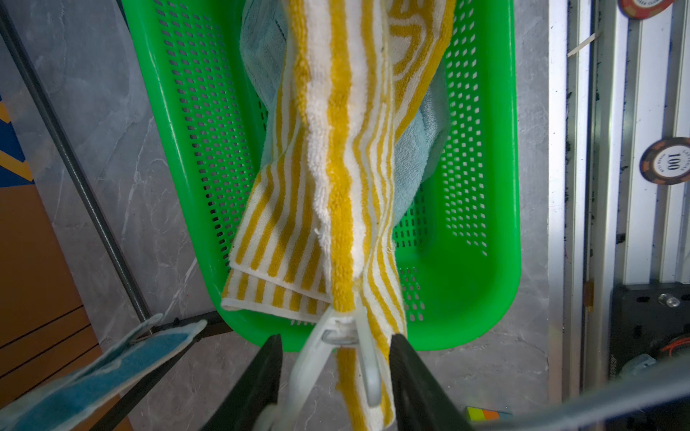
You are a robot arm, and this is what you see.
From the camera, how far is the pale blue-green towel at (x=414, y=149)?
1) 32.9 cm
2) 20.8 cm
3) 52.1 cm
2

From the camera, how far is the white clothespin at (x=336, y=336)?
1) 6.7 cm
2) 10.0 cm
2

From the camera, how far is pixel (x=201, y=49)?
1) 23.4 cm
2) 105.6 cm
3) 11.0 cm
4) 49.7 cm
1

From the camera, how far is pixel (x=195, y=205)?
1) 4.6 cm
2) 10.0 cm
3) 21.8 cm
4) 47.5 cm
3

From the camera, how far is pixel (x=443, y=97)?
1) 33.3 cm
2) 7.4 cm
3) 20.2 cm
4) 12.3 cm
3

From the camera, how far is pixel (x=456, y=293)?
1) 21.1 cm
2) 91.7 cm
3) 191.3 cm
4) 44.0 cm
1

